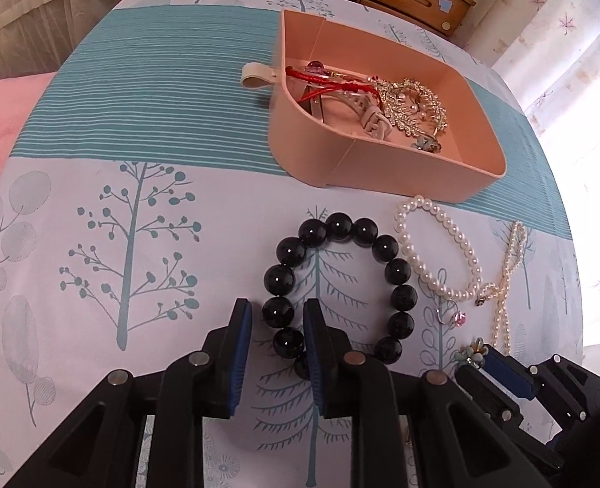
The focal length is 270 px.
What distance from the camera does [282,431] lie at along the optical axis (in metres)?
0.12

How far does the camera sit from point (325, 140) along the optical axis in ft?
0.40

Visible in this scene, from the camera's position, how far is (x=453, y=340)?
15.5 centimetres

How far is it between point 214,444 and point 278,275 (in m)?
0.10

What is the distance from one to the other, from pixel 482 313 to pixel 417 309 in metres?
0.07

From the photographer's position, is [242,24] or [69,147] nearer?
[69,147]

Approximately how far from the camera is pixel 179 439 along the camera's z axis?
1.79 inches

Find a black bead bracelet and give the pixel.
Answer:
[397, 271]

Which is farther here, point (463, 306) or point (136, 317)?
point (463, 306)

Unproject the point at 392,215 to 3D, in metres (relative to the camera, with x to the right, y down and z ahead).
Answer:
(0.061, -0.018, 0.171)

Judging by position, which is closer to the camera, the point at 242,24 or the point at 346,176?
the point at 346,176

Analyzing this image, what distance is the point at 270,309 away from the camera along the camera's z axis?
0.12m

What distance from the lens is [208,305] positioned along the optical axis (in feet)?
0.42

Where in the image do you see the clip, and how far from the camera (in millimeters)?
(468, 351), 151 millimeters

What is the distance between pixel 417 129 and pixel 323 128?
129 millimetres

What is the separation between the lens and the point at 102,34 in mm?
164

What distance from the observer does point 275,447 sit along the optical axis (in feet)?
0.37

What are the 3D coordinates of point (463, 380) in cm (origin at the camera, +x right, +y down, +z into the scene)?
(10.8, 8.9, 13.8)

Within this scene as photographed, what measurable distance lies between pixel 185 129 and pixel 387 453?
0.19 meters
